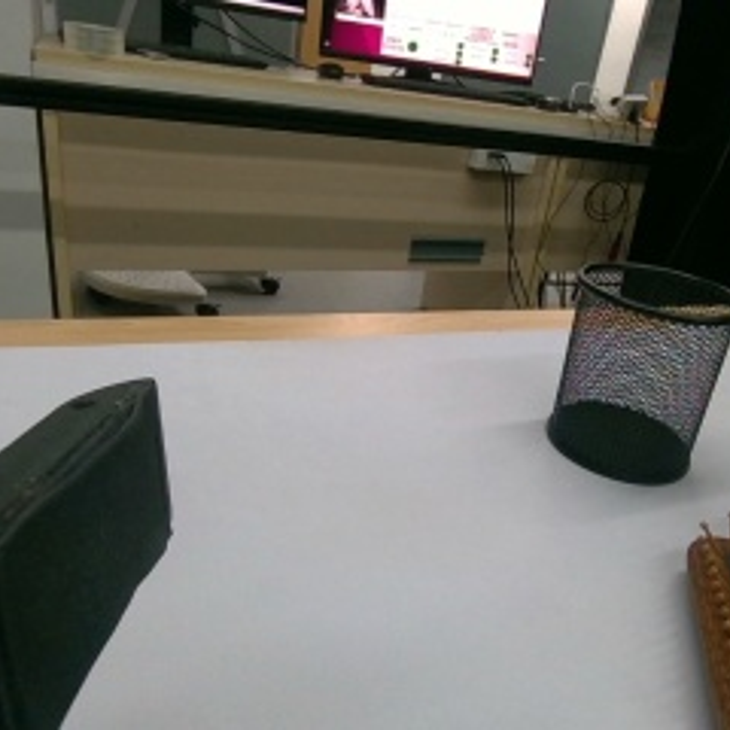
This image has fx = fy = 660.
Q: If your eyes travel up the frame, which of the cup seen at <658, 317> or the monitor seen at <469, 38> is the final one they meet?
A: The monitor.
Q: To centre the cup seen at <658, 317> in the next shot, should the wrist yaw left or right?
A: Right.
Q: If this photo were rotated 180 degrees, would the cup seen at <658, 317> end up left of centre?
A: Yes.
